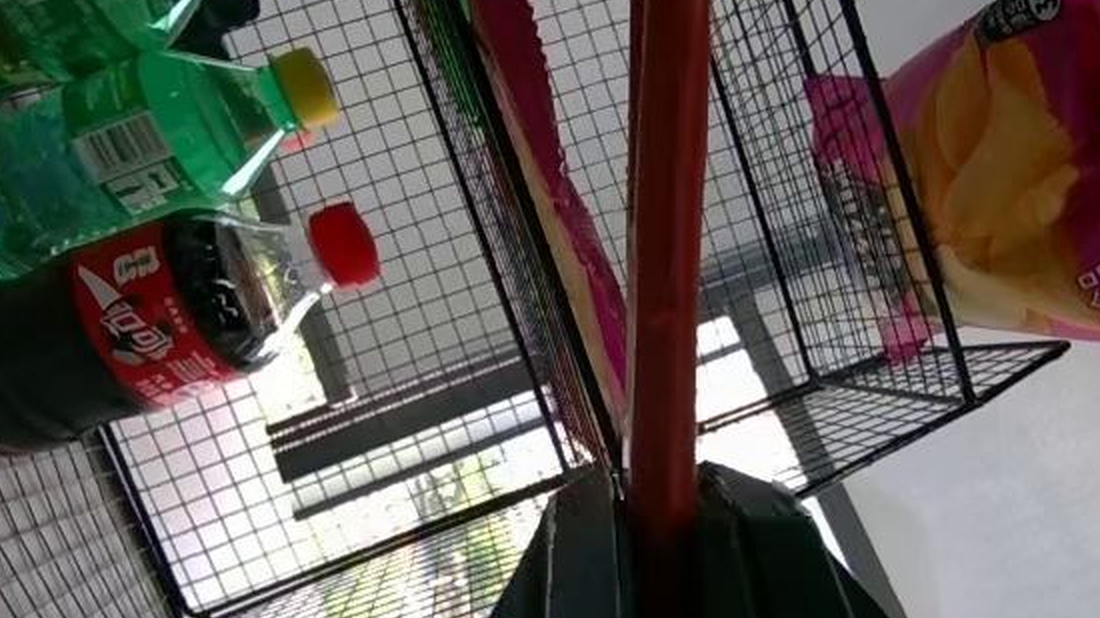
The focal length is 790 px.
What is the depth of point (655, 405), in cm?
7.9
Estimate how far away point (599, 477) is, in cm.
8.9
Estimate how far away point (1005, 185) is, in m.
0.254
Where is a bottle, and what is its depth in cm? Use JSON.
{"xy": [143, 319], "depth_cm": 25.3}
